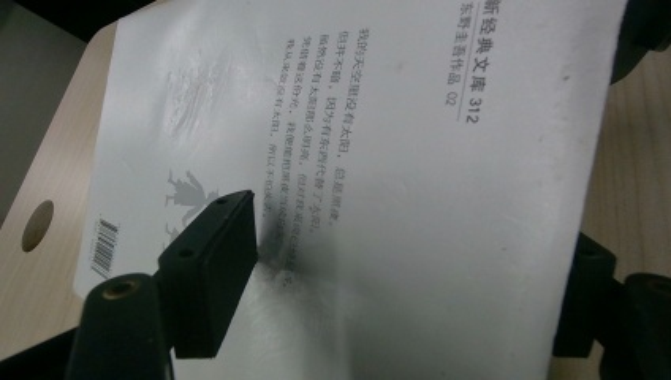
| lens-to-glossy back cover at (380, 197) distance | 7 centimeters |
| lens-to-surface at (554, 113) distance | 6 centimeters |
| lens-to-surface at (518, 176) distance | 6 centimeters |
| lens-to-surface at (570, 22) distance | 6 centimeters |
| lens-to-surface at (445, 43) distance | 7 centimeters |
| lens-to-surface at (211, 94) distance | 11 centimeters |
